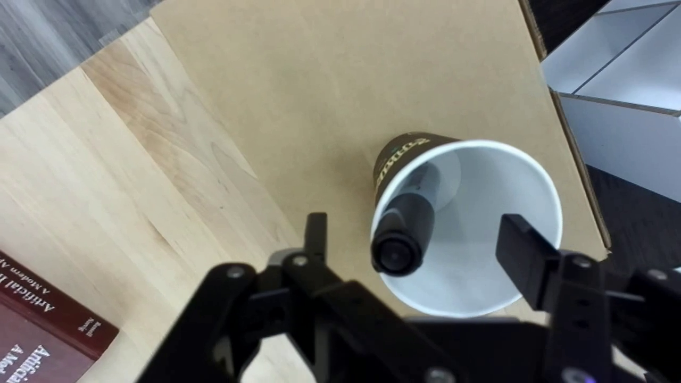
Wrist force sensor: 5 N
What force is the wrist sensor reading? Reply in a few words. 5 N
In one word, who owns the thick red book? Unknown
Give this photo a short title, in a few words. Robot gripper over a cup
So how far away from us is the marker at pixel (412, 218) in this picture? In centimetres, please. A rough figure will do. 15cm.
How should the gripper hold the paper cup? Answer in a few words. Gently, to avoid crushing it
